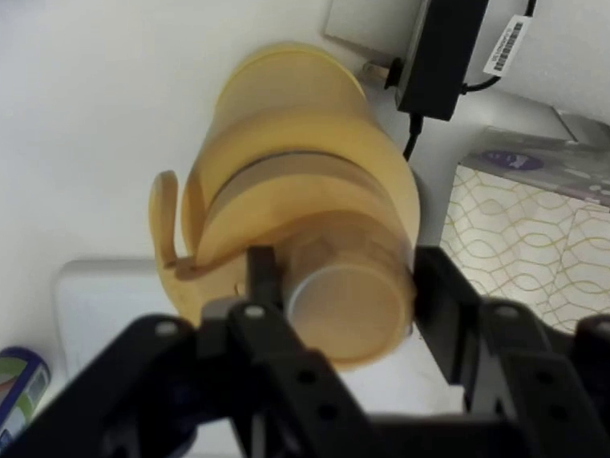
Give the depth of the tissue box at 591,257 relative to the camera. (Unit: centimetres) Approx. 30.0cm.
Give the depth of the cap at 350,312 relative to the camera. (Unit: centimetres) Approx. 15.8cm.
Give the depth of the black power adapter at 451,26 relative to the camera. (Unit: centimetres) Approx. 32.0cm.
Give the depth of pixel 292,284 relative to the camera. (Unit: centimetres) Approx. 15.4cm.
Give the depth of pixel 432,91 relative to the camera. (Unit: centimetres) Approx. 33.5cm.
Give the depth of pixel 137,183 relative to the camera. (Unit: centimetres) Approx. 41.9cm.
